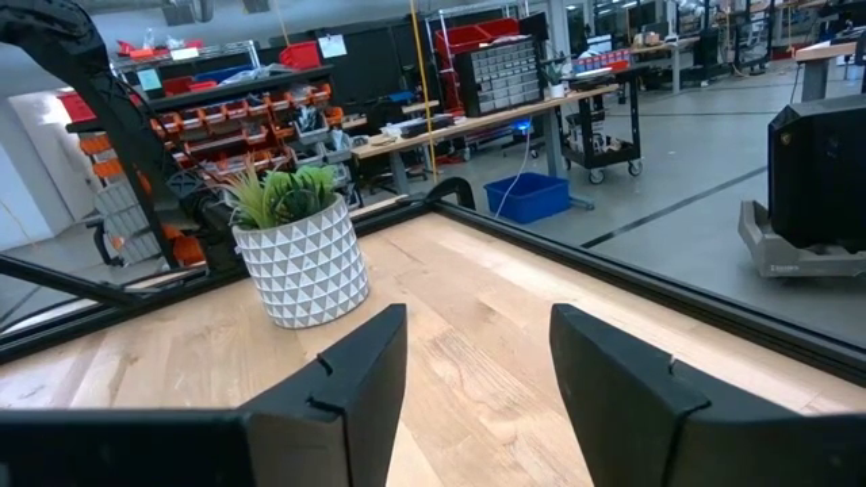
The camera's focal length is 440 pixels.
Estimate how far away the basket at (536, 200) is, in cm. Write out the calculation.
Real size ≈ 51.9 cm
Edges: (489, 205), (568, 189)
Size in the image = √((568 - 489)² + (205 - 189)²) = 81 px
Depth = focal length × real size / size in the image = 440 × 51.9 / 81 = 281.9 cm
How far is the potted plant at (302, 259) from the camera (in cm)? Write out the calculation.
Real size ≈ 18.0 cm
Edges: (273, 170), (324, 323)
Size in the image = √((324 - 273)² + (323 - 170)²) = 161 px
Depth = focal length × real size / size in the image = 440 × 18.0 / 161 = 49.2 cm
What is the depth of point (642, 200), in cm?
273.4
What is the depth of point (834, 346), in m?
0.29
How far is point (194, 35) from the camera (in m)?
4.11
